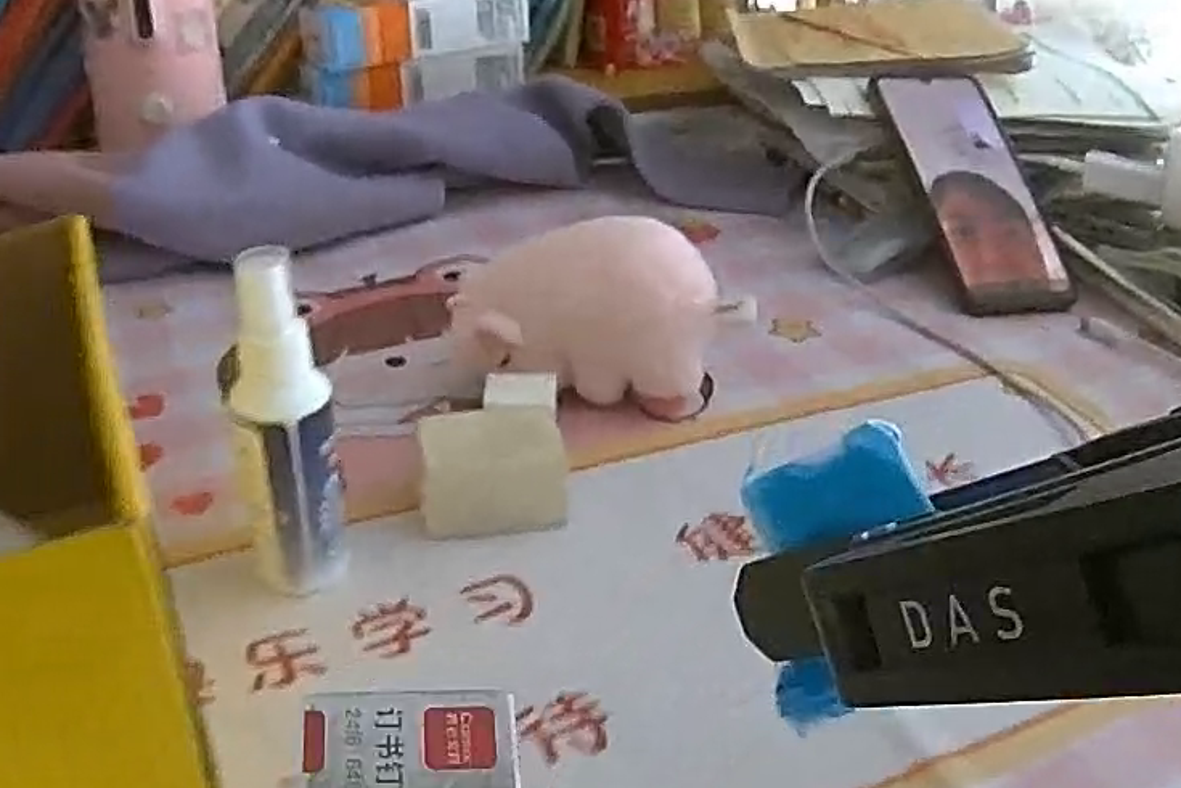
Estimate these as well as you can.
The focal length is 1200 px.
Tell me how wide the pink plush pig seen at (600, 303) is.

7.3 cm

How long is the pink plush pig seen at (600, 303), as best you can tell?

10.4 cm

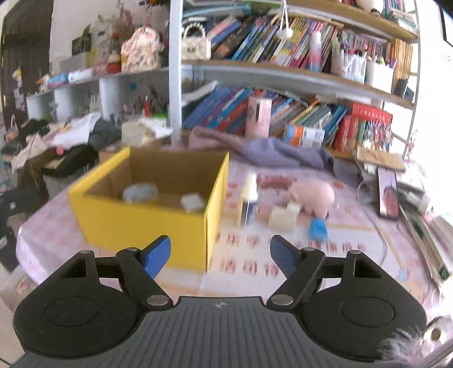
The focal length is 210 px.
Tell me how wide the spray bottle seen at (249, 196) is.

3.1 cm

